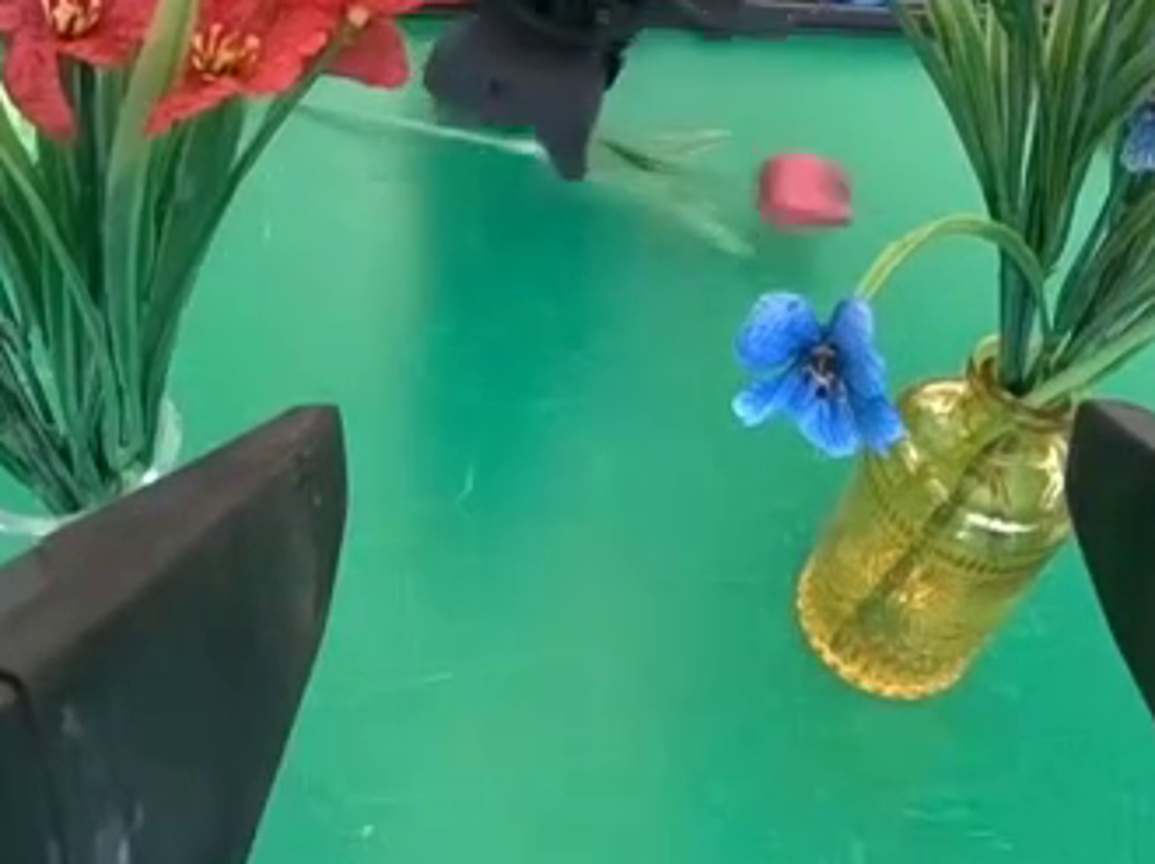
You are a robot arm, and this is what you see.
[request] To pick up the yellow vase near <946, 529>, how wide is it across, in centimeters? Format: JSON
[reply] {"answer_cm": 5.9}
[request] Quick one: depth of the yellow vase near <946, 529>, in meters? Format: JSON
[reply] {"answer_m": 0.315}
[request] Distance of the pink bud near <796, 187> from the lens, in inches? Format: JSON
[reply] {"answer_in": 22.0}
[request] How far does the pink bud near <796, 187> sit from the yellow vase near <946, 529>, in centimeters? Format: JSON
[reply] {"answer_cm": 26.9}
